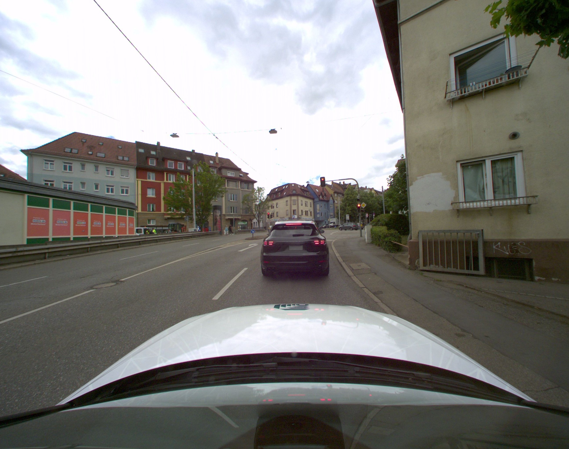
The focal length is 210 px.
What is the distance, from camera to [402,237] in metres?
9.14

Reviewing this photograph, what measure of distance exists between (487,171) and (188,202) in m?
30.3

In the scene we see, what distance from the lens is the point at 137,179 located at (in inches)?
1690

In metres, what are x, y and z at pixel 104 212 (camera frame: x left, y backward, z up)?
(13.59, -15.75, 0.82)

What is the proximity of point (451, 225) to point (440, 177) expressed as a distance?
1.34m

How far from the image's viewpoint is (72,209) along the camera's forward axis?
13298 mm

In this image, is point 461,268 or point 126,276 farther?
point 126,276

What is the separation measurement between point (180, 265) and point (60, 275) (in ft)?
11.9

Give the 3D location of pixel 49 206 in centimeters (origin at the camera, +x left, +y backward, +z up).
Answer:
(1339, -1192, 92)

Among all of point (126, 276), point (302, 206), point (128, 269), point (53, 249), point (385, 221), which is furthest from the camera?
point (302, 206)

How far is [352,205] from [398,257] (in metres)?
58.2

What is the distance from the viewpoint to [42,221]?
11635 mm

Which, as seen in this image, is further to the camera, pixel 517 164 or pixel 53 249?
pixel 53 249

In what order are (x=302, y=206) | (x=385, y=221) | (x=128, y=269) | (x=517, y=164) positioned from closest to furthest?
(x=517, y=164)
(x=128, y=269)
(x=385, y=221)
(x=302, y=206)

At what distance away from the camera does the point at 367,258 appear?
7.95 meters

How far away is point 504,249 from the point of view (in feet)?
16.9

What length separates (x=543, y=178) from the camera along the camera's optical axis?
488cm

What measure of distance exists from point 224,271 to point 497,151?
824cm

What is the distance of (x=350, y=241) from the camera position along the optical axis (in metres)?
14.3

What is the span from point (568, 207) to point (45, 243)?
20780mm

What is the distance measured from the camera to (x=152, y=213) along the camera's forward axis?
44275mm

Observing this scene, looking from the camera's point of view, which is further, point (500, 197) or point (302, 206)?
point (302, 206)

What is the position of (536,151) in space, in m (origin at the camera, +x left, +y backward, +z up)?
(-5.75, -4.94, 1.65)
